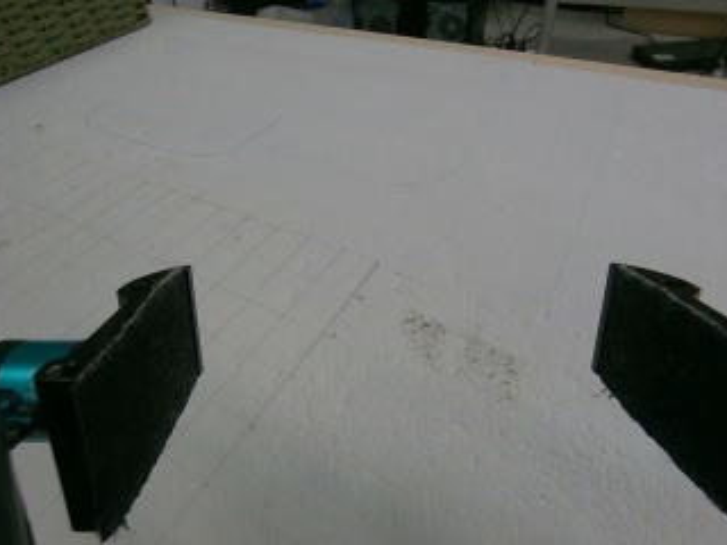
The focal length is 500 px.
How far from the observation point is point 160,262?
9.34 inches

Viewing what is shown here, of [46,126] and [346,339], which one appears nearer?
[346,339]

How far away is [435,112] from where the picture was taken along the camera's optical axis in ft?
1.11

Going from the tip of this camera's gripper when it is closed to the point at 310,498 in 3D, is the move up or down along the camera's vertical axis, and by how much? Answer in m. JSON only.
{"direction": "down", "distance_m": 0.064}

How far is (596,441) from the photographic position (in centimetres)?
16.4

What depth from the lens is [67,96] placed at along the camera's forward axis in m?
0.39

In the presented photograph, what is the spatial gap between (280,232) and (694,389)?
200mm

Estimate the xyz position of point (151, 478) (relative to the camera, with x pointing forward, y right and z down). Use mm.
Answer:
(159, -70, 68)

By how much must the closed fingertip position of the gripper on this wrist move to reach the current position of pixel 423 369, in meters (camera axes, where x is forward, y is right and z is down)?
(0.075, 0.018, 0.030)

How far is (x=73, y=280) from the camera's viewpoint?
0.23m

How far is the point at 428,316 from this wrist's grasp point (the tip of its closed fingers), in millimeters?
96

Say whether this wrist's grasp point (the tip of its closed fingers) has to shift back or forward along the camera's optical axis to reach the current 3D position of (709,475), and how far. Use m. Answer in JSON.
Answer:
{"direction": "back", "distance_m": 0.039}

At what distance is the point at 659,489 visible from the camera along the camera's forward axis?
15.2cm

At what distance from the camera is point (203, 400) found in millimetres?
180

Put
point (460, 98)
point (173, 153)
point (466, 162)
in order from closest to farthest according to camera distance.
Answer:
1. point (466, 162)
2. point (173, 153)
3. point (460, 98)

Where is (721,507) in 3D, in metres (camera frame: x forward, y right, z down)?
(0.072, 0.051, 0.033)

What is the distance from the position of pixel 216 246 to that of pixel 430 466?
148mm

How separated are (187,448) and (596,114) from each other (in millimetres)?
311

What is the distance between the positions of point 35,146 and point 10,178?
0.04 m

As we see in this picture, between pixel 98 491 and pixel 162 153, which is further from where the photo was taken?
pixel 162 153

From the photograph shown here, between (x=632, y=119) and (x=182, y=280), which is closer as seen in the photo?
(x=182, y=280)

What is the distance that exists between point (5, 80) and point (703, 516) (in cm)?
54.6

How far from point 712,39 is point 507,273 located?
2.32m

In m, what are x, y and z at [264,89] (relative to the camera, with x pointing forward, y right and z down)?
(0.379, -0.077, -0.142)

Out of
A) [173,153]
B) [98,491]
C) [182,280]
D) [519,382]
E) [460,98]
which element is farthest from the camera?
[460,98]

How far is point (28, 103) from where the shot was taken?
38.5cm

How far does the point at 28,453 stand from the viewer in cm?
16.7
